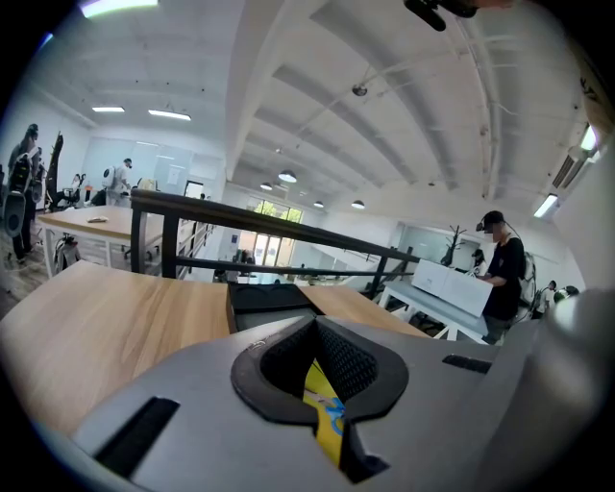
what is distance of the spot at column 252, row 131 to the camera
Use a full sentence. The spot at column 252, row 131 appears at a camera distance of 3637 mm.
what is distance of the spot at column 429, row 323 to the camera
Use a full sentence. The spot at column 429, row 323 appears at a camera distance of 1834 mm.
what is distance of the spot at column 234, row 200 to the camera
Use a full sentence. The spot at column 234, row 200 appears at a camera distance of 5531 mm.
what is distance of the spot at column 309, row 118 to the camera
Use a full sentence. The spot at column 309, row 118 appears at a camera distance of 2923 mm.
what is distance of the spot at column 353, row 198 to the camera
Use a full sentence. The spot at column 353, row 198 appears at a camera distance of 6137 mm.
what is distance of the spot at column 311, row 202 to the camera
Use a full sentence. The spot at column 311, row 202 appears at a camera distance of 6714 mm.
